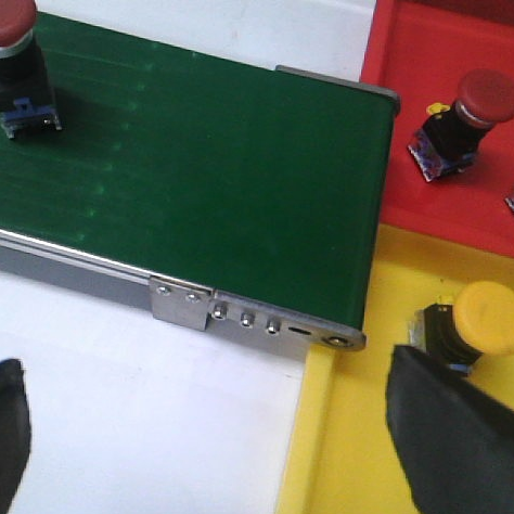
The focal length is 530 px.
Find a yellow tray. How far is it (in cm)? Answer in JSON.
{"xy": [344, 474], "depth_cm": 30.2}
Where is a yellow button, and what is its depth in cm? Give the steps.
Position in the image: (491, 315)
Edge pixels: (492, 282), (492, 354)
Size in pixels = 354 − 282 = 72 px
Actual size ≈ 3.6 cm
Depth = focal length × actual size ÷ size in pixels = 530 × 3.6 ÷ 72 = 26.5 cm
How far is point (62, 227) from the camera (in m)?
0.28
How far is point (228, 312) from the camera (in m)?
0.28
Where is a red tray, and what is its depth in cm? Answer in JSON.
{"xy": [426, 42], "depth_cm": 43.5}
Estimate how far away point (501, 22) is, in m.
0.44
